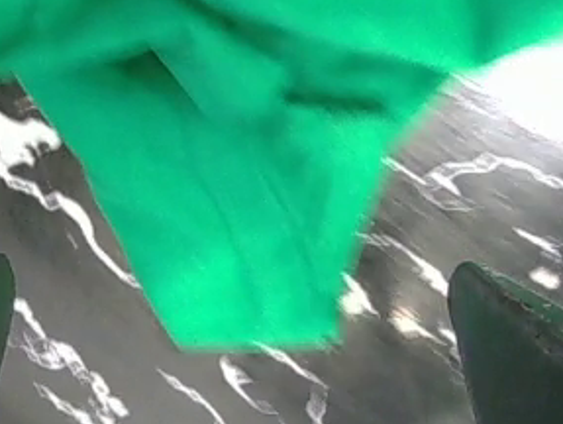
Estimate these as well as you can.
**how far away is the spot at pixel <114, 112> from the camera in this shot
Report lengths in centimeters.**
Roughly 21.9cm.

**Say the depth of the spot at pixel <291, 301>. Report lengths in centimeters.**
Looks like 26.5cm.

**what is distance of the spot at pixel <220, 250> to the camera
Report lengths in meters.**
The spot at pixel <220, 250> sits about 0.251m away.

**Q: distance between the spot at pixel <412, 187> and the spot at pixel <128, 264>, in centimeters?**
Roughly 10.7cm in a straight line.

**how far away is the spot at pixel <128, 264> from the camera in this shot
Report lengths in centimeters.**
27.9cm or so.

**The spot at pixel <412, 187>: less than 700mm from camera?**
Yes.

